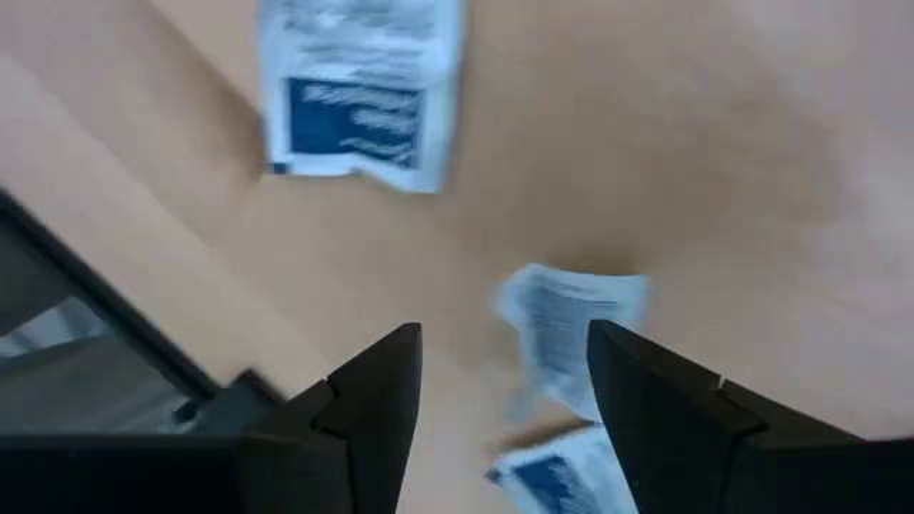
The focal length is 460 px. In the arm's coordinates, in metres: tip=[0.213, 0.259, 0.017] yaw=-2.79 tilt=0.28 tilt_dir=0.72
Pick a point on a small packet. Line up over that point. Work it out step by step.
Small packet: at (571, 327)
Going straight down, the gripper lands at: (515, 299)
Offset right in the picture: about 0.016 m
Offset up in the picture: about -0.006 m
Picture right, in the arm's axes = (cos(yaw), sin(yaw)) = (cos(-2.79), sin(-2.79)) = (-0.939, -0.344)
Picture up, in the arm's axes = (-sin(yaw), cos(yaw)) = (0.344, -0.939)
Move = offset right * picture right + offset up * picture up = 0.016 * (-0.939, -0.344) + (-0.006) * (0.344, -0.939) = (-0.017, 0.000) m
Goal = tip + move = (0.213, 0.259) + (-0.017, 0.000) = (0.196, 0.259) m
Length of the move = sqrt((-0.017)^2 + 0.000^2) = 0.017 m
Lined up already (within 0.02 m)? 0.017 < 0.02, so yes
